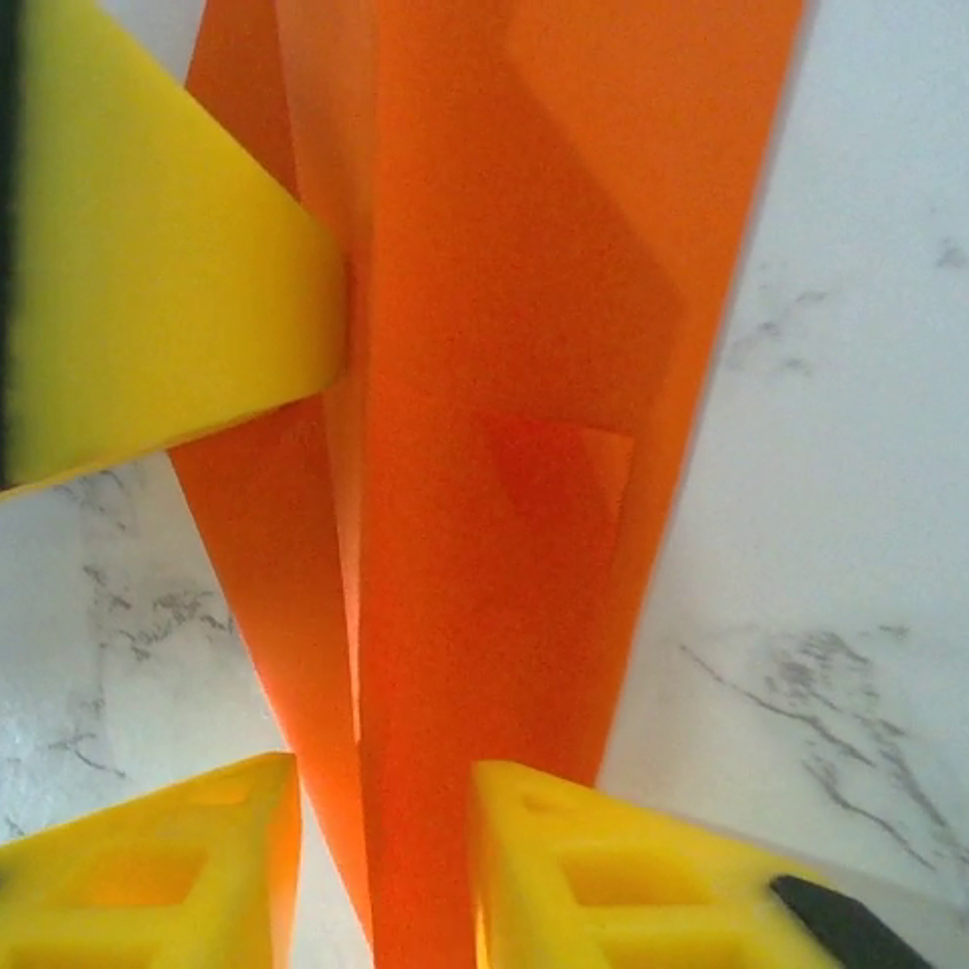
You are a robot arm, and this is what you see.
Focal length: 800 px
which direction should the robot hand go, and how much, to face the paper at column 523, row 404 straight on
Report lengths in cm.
Right: 1.8 centimetres; up: 3.8 centimetres
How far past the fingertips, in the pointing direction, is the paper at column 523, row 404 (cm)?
~3.0 centimetres
